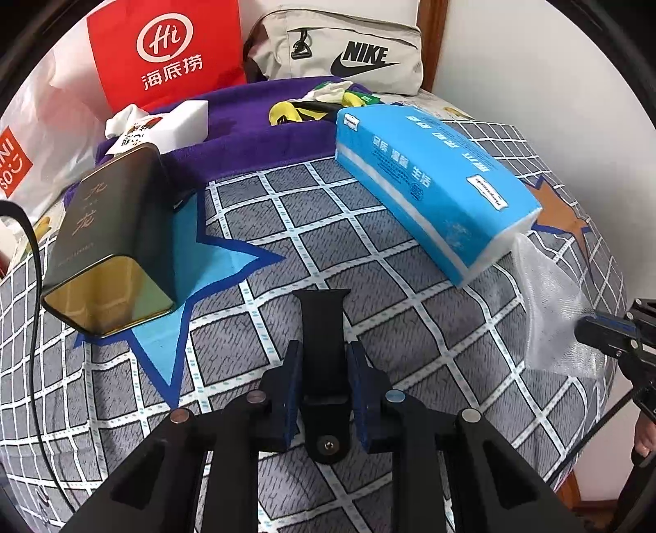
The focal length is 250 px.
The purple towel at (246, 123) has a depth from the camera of 254 mm.
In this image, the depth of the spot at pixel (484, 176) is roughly 122 mm.
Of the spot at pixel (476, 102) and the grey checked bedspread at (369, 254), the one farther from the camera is the spot at pixel (476, 102).
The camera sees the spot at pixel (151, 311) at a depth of 128 mm.
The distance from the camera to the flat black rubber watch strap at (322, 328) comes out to 130 mm.
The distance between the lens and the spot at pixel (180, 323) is 130 mm.
